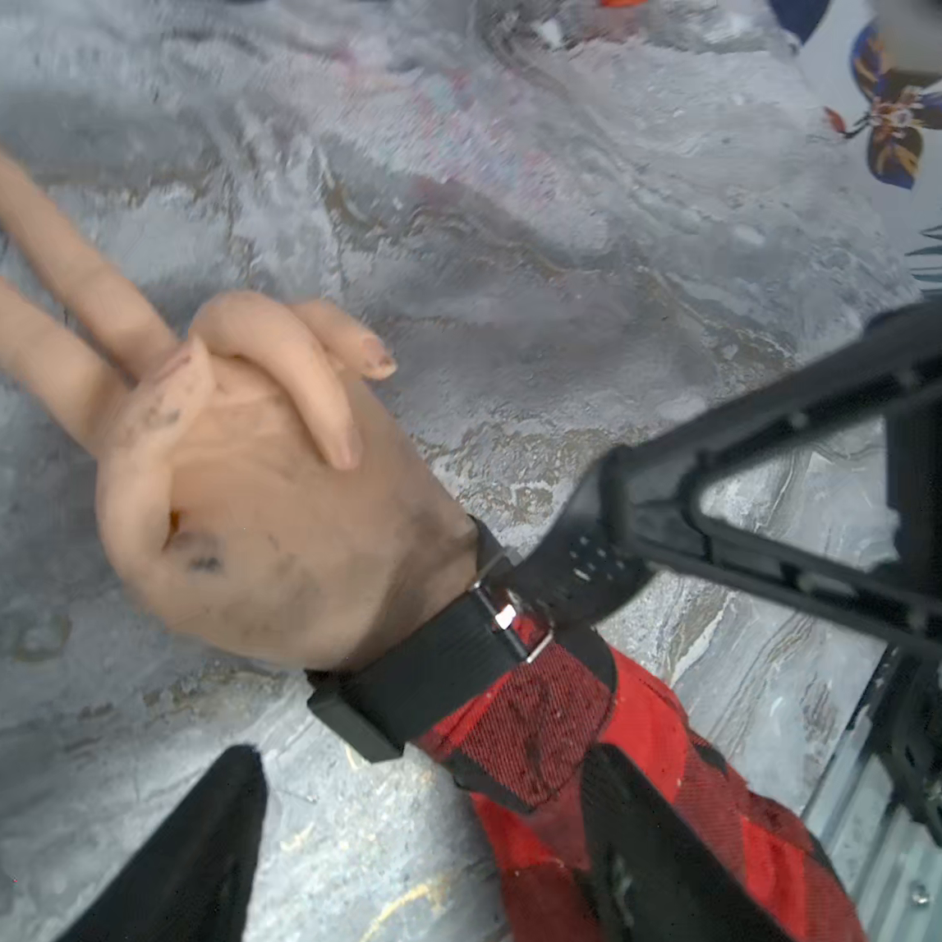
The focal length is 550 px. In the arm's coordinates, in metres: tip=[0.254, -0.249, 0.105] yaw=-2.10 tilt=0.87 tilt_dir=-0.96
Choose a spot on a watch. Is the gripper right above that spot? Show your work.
Watch: pixel (385, 703)
Spot straight below the gripper: (294, 718)
Gap right in the image ~ 0.009 m
Gap up in the image ~ 0.008 m
Image right, in the arm's axes = (cos(yaw), sin(yaw)) = (cos(-2.10), sin(-2.10)) = (-0.505, -0.863)
Image up, in the arm's axes = (-sin(yaw), cos(yaw)) = (0.863, -0.505)
Move = gap right * image right + gap up * image up = 0.009 * (-0.505, -0.863) + 0.008 * (0.863, -0.505) = (0.002, -0.012) m
Goal = tip + move = (0.254, -0.249) + (0.002, -0.012) = (0.256, -0.261) m
Length of the move = sqrt(0.002**2 + (-0.012)**2) = 0.012 m
Lined up (within 0.02 m)? 0.012 < 0.02, so yes
